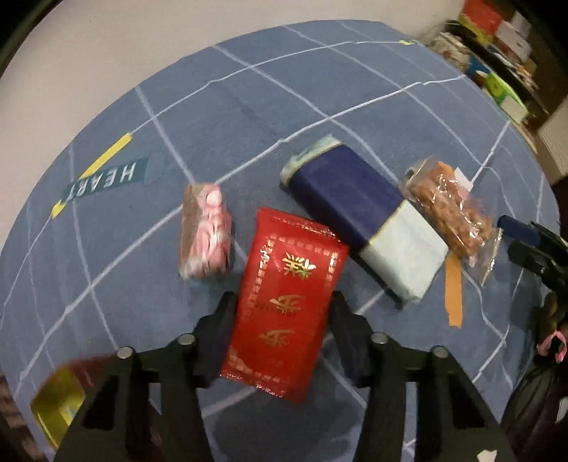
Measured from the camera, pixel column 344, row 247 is 5 in away.
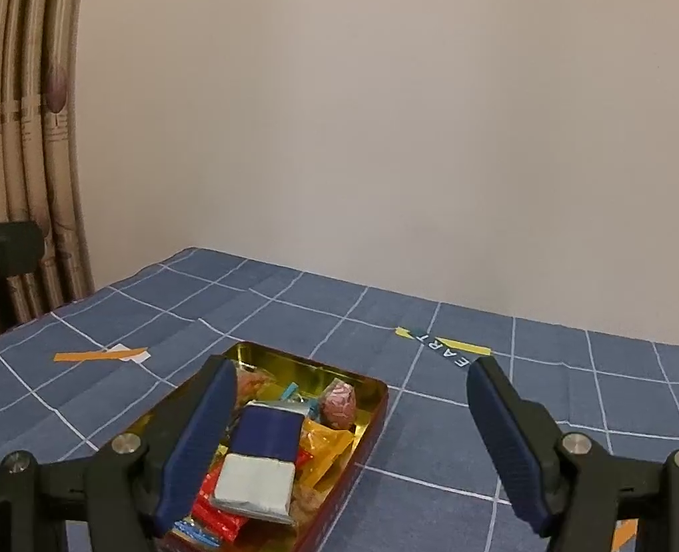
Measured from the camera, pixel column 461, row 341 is 22 in away.
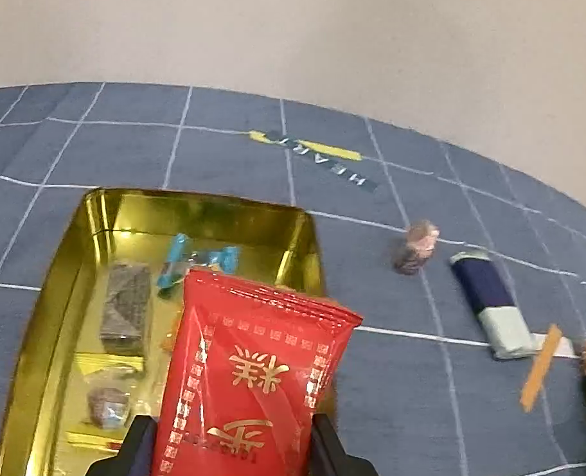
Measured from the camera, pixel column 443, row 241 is 16 in away.
